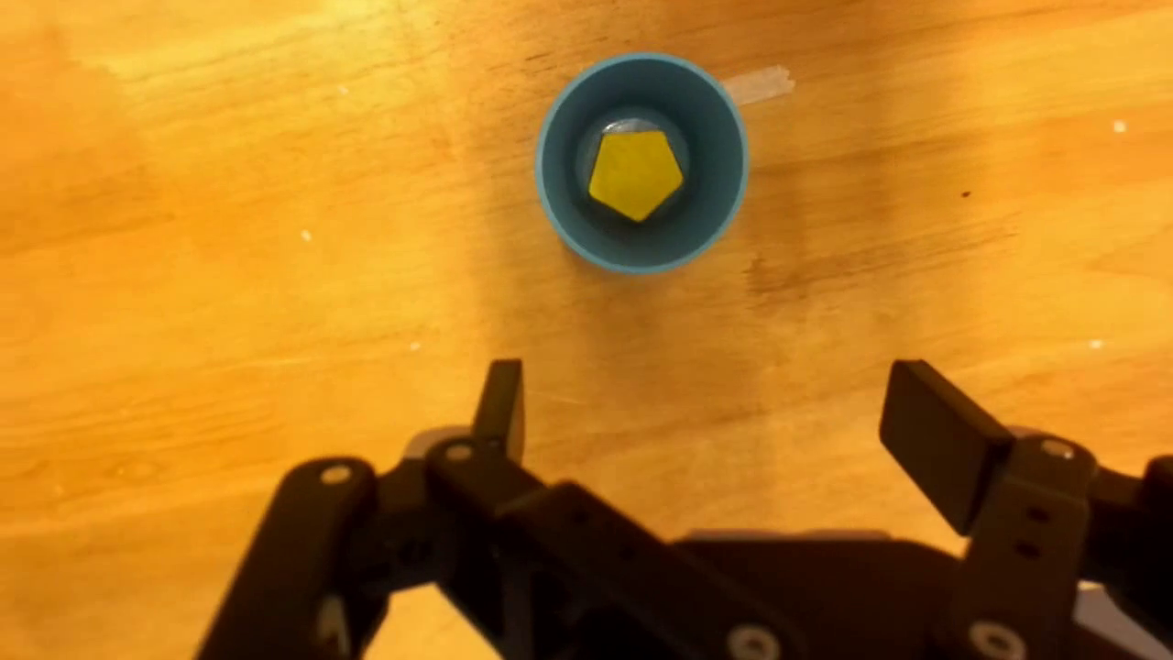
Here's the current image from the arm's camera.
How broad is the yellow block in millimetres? 41mm
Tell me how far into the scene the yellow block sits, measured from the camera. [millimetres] 319mm
